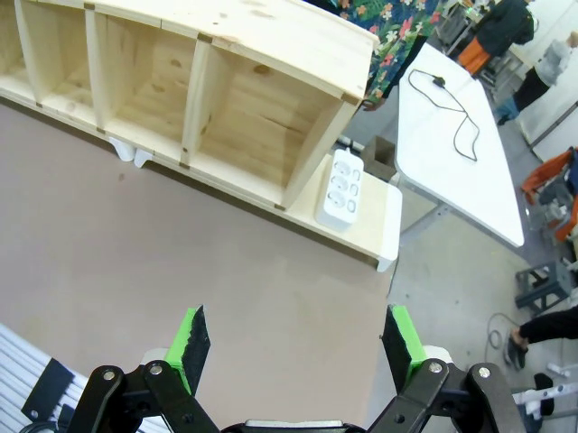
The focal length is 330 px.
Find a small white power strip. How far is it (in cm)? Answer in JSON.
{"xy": [338, 207], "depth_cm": 60.1}
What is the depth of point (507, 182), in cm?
112.7
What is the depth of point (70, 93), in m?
0.536
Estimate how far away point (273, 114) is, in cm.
64.2
